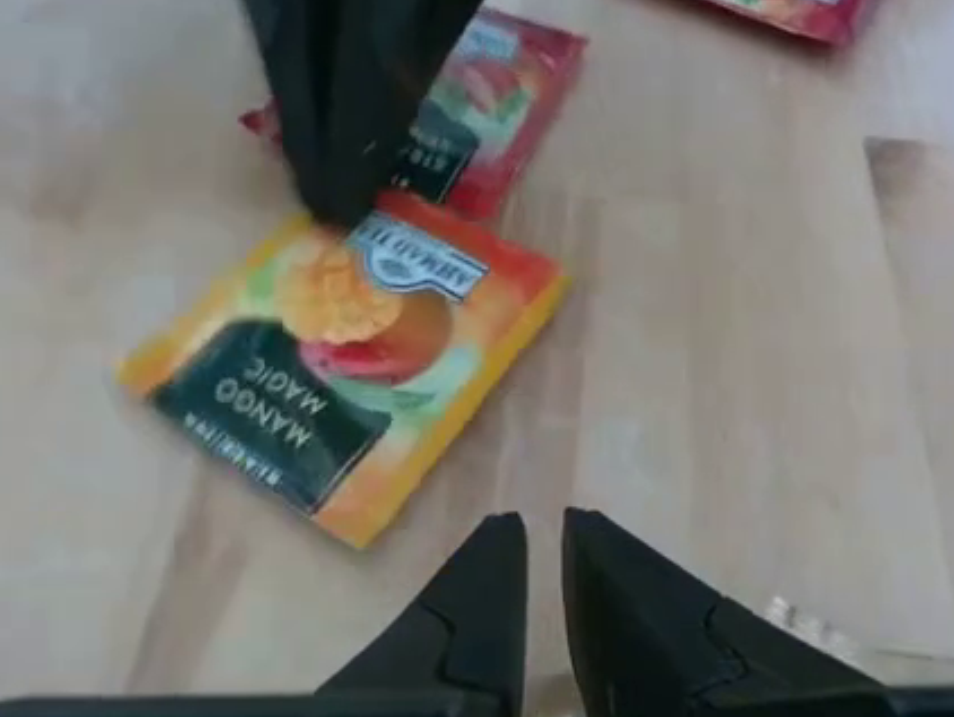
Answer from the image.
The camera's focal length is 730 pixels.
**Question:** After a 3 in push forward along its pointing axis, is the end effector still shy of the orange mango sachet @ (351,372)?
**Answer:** no

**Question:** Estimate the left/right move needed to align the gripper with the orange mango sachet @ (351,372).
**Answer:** 34 mm to the left, approximately.

